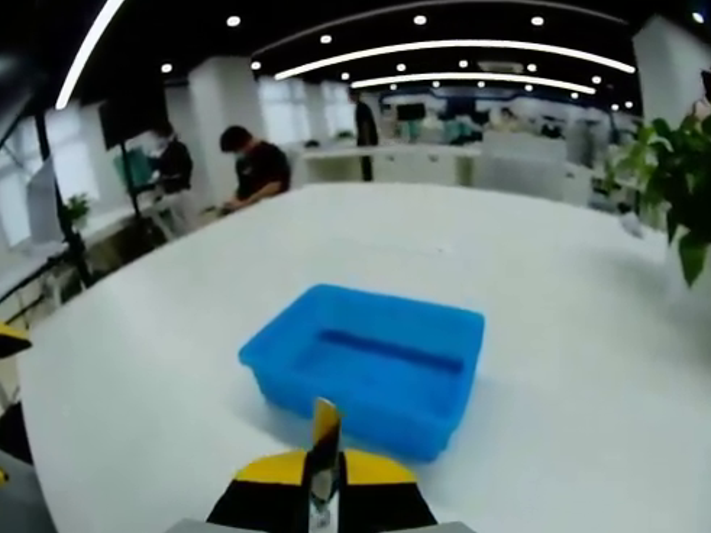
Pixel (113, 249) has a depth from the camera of 196 cm.
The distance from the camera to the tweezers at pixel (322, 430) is 9 cm.
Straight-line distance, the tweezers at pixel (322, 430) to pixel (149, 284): 57 cm.
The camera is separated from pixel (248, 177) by 199 cm.
